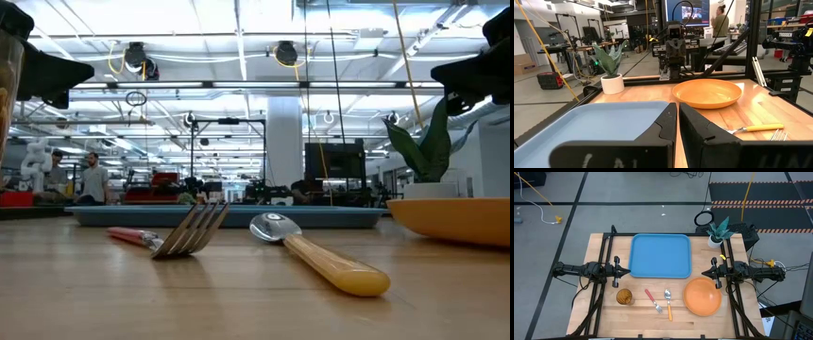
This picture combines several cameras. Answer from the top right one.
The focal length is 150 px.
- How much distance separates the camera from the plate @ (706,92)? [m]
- ~0.618 m
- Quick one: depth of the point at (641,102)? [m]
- ~0.532 m
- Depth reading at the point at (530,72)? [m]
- ~5.074 m
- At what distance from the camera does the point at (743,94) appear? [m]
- ~0.574 m
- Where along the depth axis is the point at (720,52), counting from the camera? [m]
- ~0.999 m
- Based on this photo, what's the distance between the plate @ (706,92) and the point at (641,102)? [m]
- ~0.268 m
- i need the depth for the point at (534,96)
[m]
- ~3.269 m
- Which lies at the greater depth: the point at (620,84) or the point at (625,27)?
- The point at (625,27)
